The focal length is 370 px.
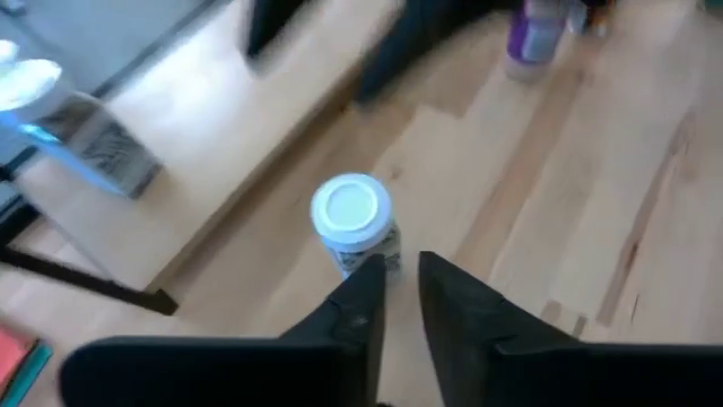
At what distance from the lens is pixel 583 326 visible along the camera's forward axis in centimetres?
25.7

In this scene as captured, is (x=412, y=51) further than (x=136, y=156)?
No

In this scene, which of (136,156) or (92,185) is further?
(92,185)

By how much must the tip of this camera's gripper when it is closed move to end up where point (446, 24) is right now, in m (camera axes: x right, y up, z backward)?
(0.019, 0.083, -0.018)

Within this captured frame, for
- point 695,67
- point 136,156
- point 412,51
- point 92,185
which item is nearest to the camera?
point 412,51

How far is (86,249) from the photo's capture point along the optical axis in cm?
28.7

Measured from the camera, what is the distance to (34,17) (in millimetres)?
2117

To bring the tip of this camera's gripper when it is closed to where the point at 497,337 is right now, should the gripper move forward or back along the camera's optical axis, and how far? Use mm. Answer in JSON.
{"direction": "back", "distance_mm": 50}

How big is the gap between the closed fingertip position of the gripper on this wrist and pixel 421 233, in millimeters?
201

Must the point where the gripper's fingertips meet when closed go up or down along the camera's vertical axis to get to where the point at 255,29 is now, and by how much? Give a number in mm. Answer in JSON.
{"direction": "up", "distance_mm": 89}

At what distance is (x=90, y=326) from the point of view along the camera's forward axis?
0.998ft

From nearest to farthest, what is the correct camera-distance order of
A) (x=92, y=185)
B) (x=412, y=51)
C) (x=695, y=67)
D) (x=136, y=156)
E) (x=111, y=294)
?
(x=412, y=51)
(x=111, y=294)
(x=136, y=156)
(x=92, y=185)
(x=695, y=67)

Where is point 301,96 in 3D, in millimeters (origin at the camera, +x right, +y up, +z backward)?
(-58, 101, -338)

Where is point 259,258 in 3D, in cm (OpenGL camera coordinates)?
(-9.0, -4.5, -31.5)

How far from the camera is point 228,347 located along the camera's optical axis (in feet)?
0.116

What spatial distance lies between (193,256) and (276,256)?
7.7cm

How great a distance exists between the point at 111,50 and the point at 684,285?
2.387 metres

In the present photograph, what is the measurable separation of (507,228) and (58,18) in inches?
110.81

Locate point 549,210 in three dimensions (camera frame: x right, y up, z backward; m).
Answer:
(0.154, -0.004, -0.301)

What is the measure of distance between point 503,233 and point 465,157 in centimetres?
8.0

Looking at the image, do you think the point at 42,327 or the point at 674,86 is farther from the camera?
the point at 674,86

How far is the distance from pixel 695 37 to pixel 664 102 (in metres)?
0.099

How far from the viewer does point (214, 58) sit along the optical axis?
38.0 centimetres

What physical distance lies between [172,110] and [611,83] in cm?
43.0

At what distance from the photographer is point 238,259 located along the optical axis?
0.317 meters

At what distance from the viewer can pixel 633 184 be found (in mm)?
303

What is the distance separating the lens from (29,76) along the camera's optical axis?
8.82 inches
